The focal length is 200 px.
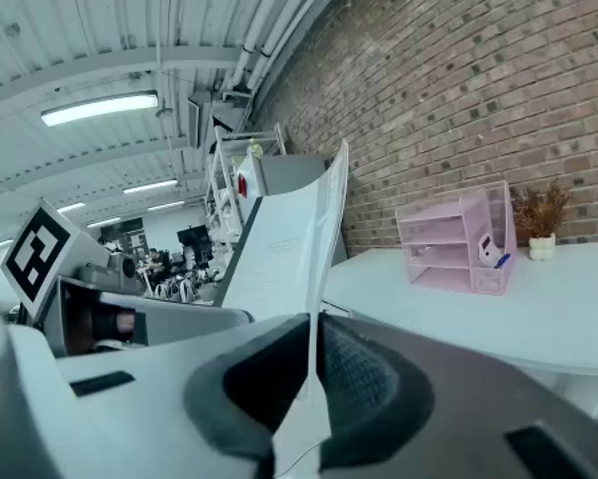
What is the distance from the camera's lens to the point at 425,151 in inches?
31.37

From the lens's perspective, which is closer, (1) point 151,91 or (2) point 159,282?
(1) point 151,91

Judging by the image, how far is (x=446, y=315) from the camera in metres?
0.449

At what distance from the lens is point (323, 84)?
1.193 metres

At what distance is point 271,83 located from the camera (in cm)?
177.5

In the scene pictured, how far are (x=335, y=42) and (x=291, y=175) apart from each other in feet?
3.228

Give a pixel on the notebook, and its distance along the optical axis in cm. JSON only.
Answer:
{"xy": [283, 238], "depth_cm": 16.9}

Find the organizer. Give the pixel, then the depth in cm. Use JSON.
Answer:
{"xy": [461, 235], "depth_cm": 49.3}

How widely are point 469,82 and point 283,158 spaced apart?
1.068m

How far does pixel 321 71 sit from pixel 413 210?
1253 mm

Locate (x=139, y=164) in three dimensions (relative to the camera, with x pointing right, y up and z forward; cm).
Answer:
(-317.1, 137.7, 324.5)

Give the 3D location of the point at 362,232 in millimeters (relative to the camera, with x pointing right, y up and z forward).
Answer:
(433, 41, 1335)

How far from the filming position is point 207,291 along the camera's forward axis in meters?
3.169

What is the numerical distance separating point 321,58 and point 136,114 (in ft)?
8.176

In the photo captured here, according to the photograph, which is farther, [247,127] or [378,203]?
[247,127]

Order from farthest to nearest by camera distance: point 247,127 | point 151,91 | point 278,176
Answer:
point 247,127
point 151,91
point 278,176

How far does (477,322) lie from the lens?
370 millimetres

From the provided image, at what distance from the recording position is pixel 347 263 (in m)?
1.170

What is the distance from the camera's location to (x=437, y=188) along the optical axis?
2.656 feet
